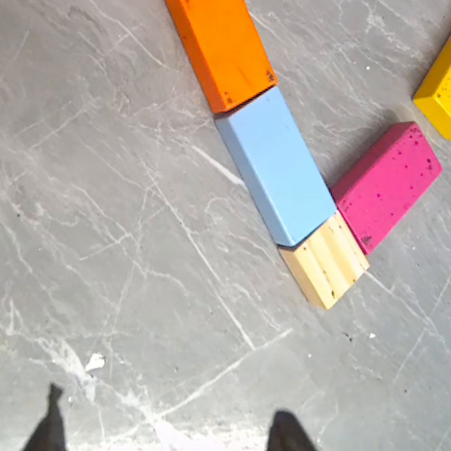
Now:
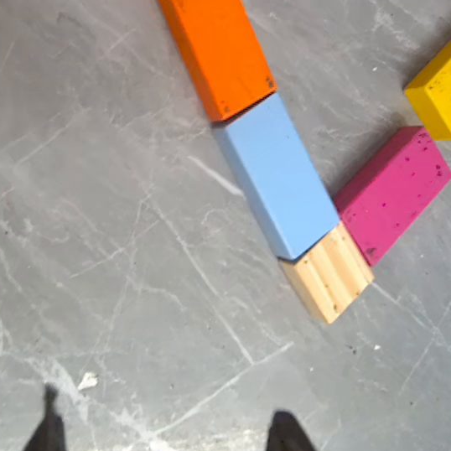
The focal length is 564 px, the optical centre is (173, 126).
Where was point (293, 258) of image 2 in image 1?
[292, 245]
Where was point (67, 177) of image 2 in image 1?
[77, 163]
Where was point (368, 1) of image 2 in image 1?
[361, 3]
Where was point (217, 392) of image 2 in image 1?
[219, 376]
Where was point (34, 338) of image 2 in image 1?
[44, 318]
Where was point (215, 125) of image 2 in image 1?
[218, 116]
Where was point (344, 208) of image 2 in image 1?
[340, 198]
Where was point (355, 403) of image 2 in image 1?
[352, 390]
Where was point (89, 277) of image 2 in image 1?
[97, 260]
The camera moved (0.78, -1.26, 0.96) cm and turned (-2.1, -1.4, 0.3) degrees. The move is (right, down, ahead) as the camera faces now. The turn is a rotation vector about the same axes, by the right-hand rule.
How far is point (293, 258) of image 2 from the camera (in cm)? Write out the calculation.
In image 1: (292, 245)
Lens distortion: small, but non-square pixels can throw off triangulation
Estimated depth ≈ 23.4 cm
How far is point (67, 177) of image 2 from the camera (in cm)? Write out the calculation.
In image 1: (77, 163)
Lens distortion: small
Corrected for the turn = (77, 163) rotated by (2.1, 1.4, -0.3) degrees = (91, 143)
Parallax in y = 143 − 177 = -34 px
Pixels from centre = 143 − 126 = 17 px
Depth = (focal length × move down − pixels from centre × move ahead) ÷ parallax = (564 × (-1.26) − 17 × 0.96) ÷ (-34) = (-710.64 − 16.32) ÷ (-34) = -726.96 ÷ (-34) = 21.4 cm
